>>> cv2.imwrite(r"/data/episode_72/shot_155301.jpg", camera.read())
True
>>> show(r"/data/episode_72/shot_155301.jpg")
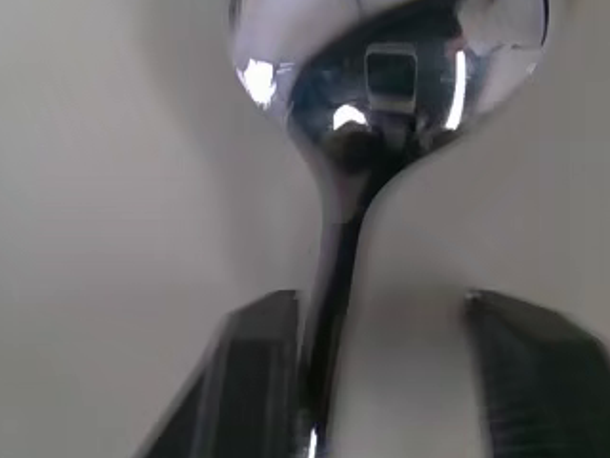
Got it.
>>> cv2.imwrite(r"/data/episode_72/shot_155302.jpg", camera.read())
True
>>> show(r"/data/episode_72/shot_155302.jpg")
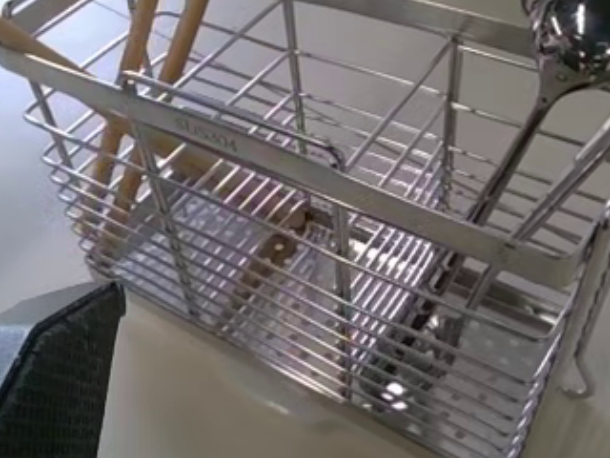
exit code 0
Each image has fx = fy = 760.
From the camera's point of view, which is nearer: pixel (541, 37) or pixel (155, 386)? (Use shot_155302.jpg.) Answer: Pixel (541, 37)
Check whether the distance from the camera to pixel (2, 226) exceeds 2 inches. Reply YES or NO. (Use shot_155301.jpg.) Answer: YES
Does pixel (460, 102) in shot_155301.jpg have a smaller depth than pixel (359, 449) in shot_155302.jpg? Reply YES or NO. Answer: YES
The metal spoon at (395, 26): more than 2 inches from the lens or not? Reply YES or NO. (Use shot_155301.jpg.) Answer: YES
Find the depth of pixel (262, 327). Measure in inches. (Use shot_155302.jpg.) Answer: Approx. 12.8 inches
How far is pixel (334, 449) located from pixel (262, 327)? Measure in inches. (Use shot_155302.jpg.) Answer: Approx. 2.5 inches
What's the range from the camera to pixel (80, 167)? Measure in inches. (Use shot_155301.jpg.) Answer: Approx. 4.2 inches
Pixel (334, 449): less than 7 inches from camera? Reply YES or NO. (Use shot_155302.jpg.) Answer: NO
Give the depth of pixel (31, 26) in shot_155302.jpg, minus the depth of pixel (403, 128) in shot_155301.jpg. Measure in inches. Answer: 6.8 inches
